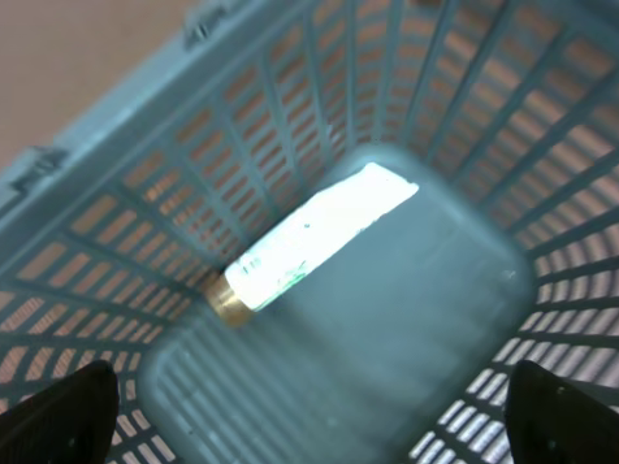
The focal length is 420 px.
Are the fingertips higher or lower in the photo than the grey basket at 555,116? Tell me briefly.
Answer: In the photo, the fingertips appear lower than the grey basket at 555,116.
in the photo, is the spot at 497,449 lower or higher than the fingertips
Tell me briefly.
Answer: In the photo, the spot at 497,449 appears lower than the fingertips.
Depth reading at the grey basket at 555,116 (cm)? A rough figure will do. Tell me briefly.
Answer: It's about 27 cm away.
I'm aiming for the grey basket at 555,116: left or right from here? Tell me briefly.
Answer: That's right.
